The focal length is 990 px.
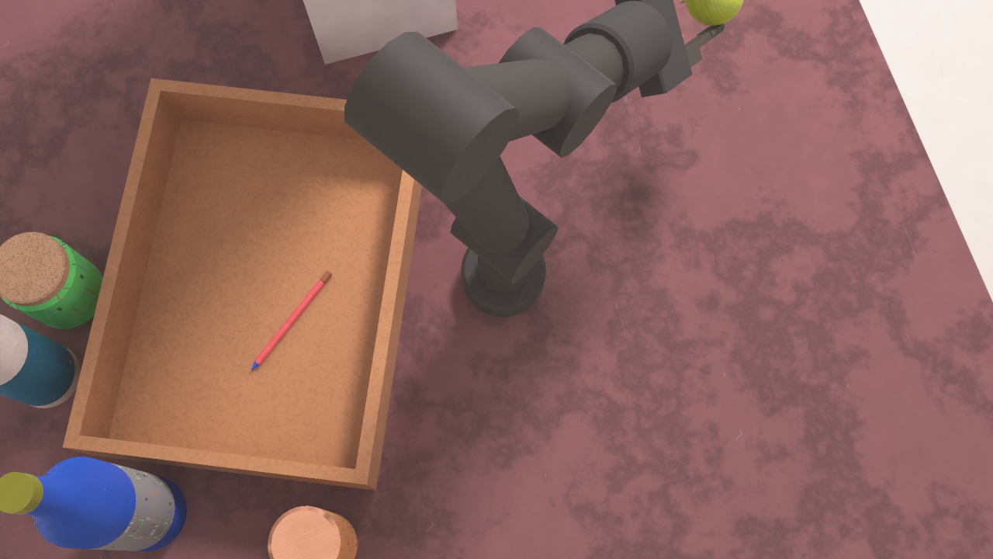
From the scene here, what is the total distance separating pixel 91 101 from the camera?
1.15m

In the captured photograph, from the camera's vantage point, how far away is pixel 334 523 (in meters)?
0.90

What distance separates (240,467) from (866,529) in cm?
63.4

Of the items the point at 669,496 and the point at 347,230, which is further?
the point at 347,230

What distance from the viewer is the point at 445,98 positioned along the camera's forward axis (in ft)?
1.79

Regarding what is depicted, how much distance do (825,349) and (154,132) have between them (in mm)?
760

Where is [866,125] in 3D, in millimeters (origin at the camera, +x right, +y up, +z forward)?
(426, 177, 1142)

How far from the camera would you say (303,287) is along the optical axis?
108.6 centimetres

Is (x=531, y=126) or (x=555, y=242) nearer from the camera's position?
(x=531, y=126)

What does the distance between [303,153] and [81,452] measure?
1.302 ft

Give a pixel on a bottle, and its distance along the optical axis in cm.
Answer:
(97,505), 82.0 cm

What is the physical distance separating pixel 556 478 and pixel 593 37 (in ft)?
1.52

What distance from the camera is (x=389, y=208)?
1111mm

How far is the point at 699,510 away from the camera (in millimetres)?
1022

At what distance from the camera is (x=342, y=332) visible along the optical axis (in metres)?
1.07

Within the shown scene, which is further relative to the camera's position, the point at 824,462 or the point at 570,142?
the point at 824,462

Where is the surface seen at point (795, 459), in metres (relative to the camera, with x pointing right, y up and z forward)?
(0.313, -0.188, 1.037)

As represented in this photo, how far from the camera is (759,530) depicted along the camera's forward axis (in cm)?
101.7
